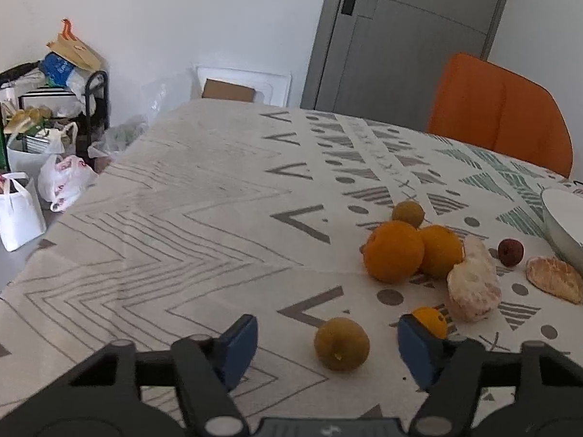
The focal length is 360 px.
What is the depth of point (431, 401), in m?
0.068
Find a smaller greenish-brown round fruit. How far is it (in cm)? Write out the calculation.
Pixel: (342, 344)
Edge pixels: (319, 359), (363, 330)
Size in the image = sqrt((363 - 319)**2 + (359 - 330)**2) = 53 px
Physical size ~ 2.6 cm
Depth = focal length * physical size / size in the image = 360 * 2.6 / 53 = 17.7 cm
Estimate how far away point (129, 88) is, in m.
1.442
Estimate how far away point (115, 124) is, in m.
1.520
